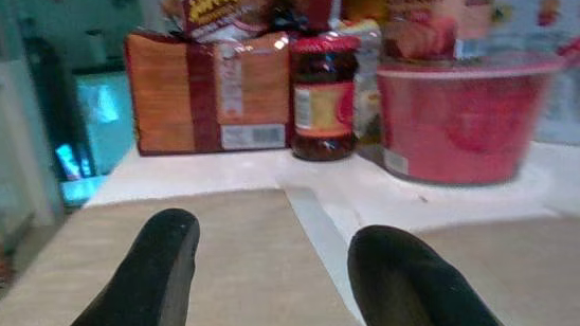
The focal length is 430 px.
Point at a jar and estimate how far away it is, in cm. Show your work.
Pixel: (324, 65)
Edge pixels: (325, 35), (325, 160)
Size in pixels = 160 − 35 = 125 px
Physical size ≈ 11.0 cm
Depth = focal length × physical size / size in pixels = 430 × 11.0 / 125 = 37.8 cm
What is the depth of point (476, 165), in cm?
30.7
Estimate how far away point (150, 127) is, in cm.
44.7
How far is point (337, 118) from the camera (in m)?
0.384
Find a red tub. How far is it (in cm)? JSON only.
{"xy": [458, 124], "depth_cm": 29.7}
